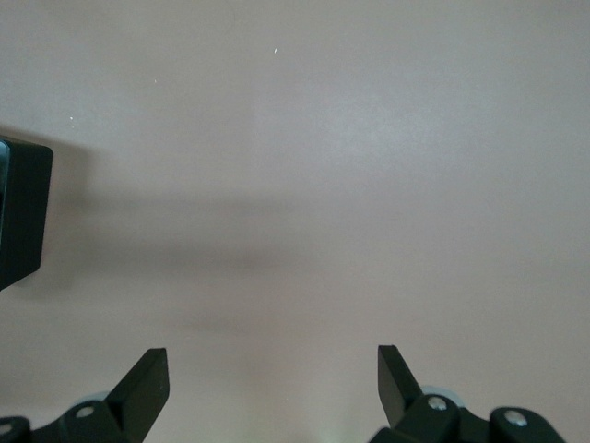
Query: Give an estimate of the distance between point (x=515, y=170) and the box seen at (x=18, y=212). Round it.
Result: Around 78 cm.
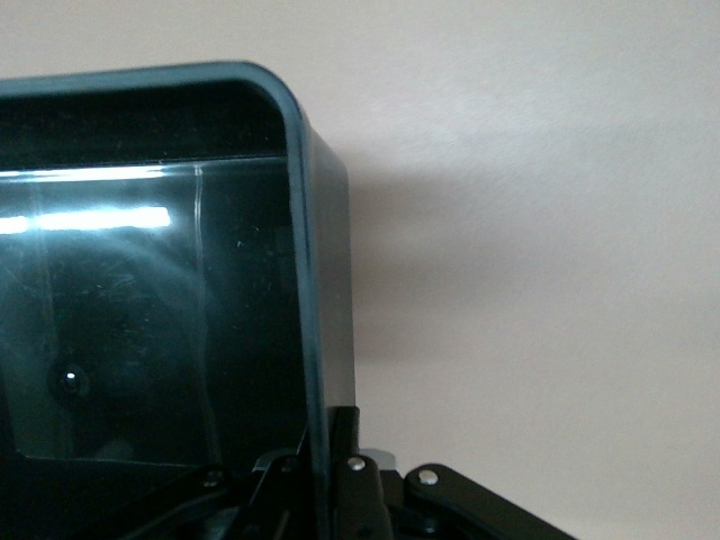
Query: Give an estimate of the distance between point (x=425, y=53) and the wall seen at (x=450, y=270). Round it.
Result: Around 13 cm.
